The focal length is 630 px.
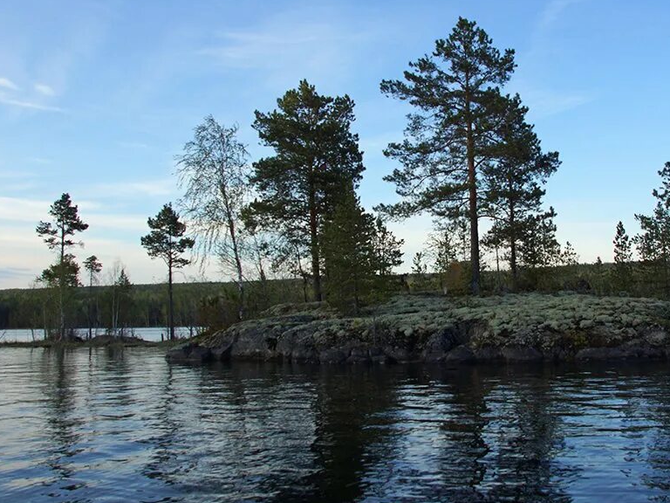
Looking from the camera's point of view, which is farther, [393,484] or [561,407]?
[561,407]

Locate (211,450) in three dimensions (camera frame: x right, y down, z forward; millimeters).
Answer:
(-2172, 3580, 12041)

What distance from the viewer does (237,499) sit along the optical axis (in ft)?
28.6

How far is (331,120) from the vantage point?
43228 mm

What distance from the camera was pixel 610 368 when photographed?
904 inches

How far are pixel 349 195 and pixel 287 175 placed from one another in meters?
6.65

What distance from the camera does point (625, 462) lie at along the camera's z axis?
9.23 m

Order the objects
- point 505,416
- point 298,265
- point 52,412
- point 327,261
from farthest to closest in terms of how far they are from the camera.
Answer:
1. point 298,265
2. point 327,261
3. point 52,412
4. point 505,416

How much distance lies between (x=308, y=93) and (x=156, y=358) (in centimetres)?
2033

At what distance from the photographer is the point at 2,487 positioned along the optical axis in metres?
10.2

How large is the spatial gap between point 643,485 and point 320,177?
3537 cm

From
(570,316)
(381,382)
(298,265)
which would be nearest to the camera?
(381,382)

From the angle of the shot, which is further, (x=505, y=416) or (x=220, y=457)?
(x=505, y=416)

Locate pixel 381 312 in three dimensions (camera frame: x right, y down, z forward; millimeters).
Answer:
(2777, 3486, 36674)

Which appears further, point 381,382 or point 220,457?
point 381,382

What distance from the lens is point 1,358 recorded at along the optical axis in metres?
50.5

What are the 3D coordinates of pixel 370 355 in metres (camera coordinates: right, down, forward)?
(1.81, 5.09, 31.25)

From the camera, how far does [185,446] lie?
1250 cm

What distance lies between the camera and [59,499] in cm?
938

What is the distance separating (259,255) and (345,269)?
31.6 feet

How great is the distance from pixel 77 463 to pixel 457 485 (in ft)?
21.9

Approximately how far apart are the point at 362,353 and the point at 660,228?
17082 millimetres

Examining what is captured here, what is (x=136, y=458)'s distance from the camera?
1169cm
